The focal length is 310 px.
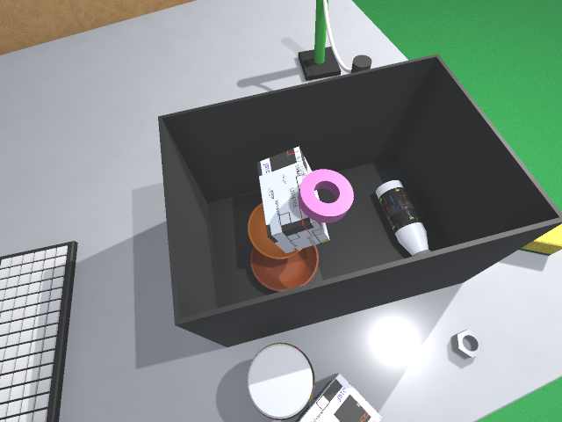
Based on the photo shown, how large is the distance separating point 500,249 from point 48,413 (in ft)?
2.005

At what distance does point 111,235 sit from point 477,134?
59.6cm

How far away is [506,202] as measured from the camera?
0.364 metres

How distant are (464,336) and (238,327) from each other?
0.321m

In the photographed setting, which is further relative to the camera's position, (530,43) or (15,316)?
(530,43)

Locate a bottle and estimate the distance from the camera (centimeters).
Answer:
[403, 217], 50.3 centimeters

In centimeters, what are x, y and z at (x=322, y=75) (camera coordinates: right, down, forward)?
(9.6, -31.3, 72.5)

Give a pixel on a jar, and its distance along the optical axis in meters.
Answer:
(280,381), 0.333 meters

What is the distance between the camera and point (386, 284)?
13.92 inches

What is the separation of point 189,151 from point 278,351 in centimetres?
29.8

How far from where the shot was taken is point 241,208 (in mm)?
578

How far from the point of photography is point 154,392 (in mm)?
448

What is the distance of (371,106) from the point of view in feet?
1.552

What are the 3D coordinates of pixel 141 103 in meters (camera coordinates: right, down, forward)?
(-0.324, -0.250, 0.730)

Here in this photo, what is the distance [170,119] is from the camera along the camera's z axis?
15.82 inches

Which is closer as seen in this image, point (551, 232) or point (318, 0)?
point (551, 232)

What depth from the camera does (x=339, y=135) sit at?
1.685ft

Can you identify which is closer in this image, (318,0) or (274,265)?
(274,265)

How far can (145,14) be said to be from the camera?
2.960 ft

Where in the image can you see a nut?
(474, 341)
